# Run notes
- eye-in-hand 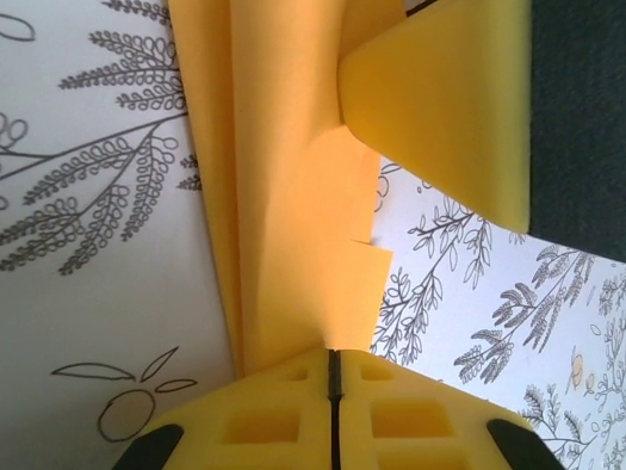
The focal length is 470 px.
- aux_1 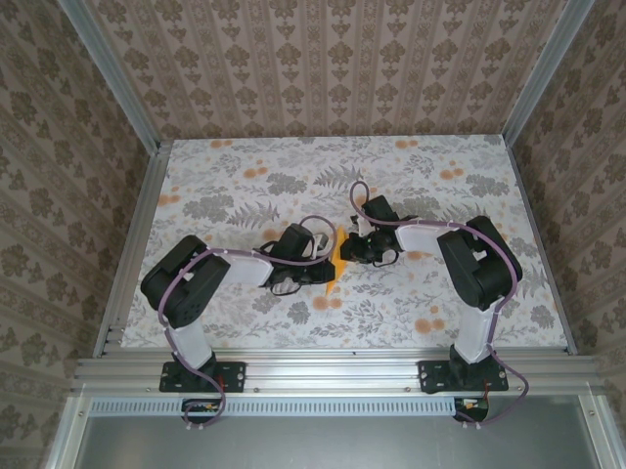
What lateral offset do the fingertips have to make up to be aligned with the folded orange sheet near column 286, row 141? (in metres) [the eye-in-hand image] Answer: left: 0.009
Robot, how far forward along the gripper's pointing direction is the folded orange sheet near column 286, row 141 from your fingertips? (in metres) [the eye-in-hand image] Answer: 0.007
